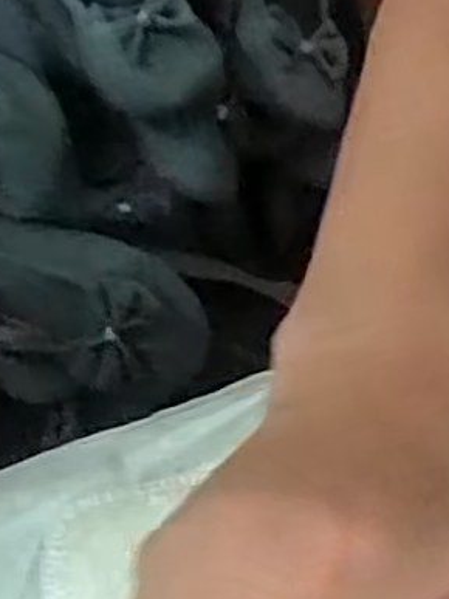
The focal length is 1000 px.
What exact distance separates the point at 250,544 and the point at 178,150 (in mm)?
646

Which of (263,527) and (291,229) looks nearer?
(263,527)

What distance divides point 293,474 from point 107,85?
617 millimetres

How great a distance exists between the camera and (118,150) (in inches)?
31.30

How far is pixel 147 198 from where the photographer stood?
816mm

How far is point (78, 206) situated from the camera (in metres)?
0.801

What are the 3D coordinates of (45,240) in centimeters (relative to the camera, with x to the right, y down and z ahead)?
(-12.5, -3.9, 72.2)

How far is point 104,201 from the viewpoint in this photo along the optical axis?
0.806 m

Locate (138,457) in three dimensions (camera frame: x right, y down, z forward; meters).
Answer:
(-0.039, 0.071, 0.450)

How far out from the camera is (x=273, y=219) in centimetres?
93.1

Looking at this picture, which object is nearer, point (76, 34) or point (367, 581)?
point (367, 581)

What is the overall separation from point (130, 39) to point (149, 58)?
0.019m

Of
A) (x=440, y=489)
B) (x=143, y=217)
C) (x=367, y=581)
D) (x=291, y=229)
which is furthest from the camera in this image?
(x=291, y=229)

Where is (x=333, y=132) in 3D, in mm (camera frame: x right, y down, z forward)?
(89, -133, 831)

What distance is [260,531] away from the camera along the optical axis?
0.612 feet

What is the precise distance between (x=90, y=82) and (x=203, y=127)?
0.309ft

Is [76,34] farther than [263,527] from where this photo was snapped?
Yes

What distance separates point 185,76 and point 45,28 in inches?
4.62

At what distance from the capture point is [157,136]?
0.803m

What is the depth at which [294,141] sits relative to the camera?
32.92 inches

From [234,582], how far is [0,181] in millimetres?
585

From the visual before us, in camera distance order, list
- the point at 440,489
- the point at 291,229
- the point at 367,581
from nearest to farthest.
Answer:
the point at 367,581, the point at 440,489, the point at 291,229

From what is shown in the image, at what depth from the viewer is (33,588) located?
16.23 inches
